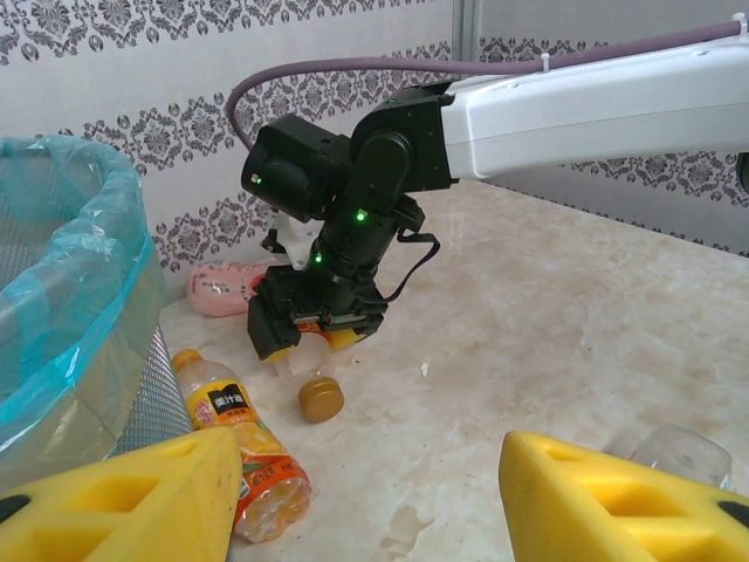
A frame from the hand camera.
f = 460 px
Looking at this photo, is the pink bottle seen at [219, 286] or the orange juice bottle seen at [274, 491] farther from where the picture was taken? Answer: the pink bottle
Give your best guess for how wide the cap seen at [321, 397] is. Answer: 3.9 cm
